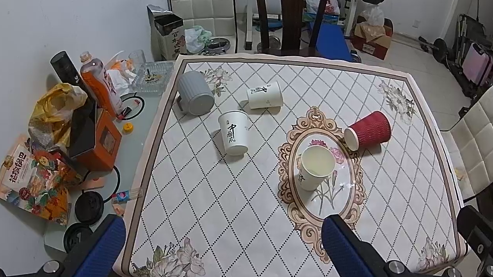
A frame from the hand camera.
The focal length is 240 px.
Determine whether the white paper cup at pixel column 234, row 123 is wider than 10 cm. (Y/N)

N.

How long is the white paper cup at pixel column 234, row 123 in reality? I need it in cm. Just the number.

10.8

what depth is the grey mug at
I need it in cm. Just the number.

62.7

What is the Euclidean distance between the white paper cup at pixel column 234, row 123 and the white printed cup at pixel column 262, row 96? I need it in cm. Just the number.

12.5

